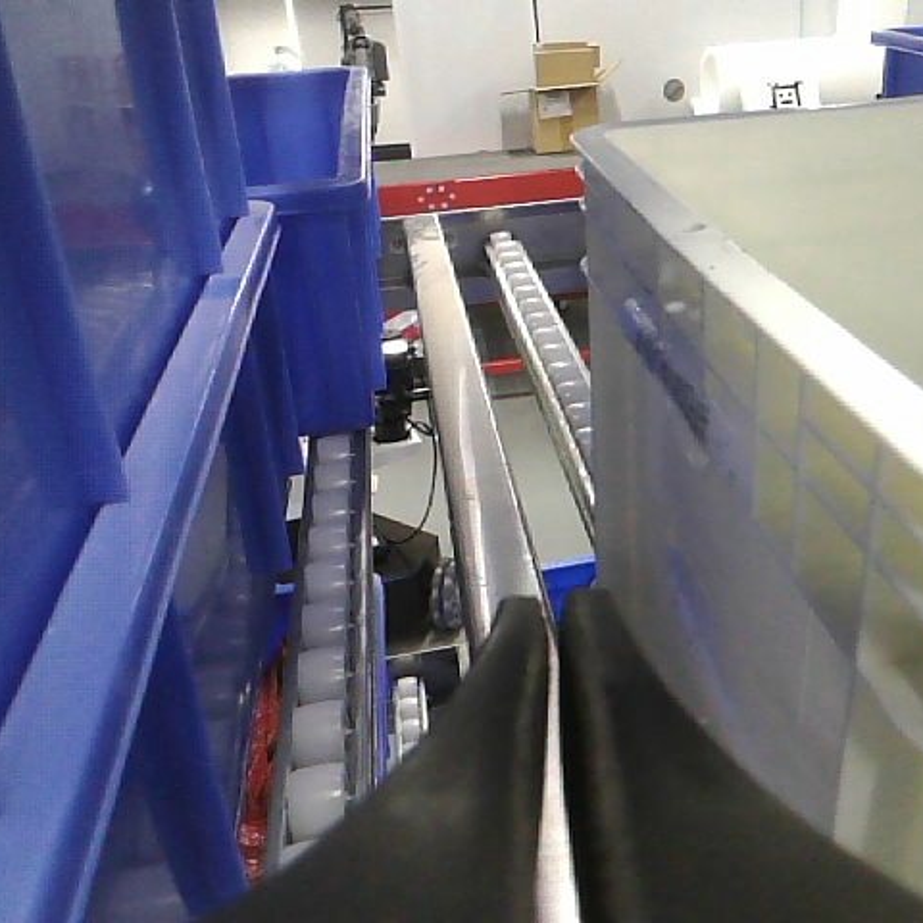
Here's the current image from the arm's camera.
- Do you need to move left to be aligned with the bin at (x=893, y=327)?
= Nope.
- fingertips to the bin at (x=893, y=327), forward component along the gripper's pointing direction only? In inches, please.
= 11.9
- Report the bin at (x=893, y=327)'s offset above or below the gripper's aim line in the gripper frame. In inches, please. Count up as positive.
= -1.7
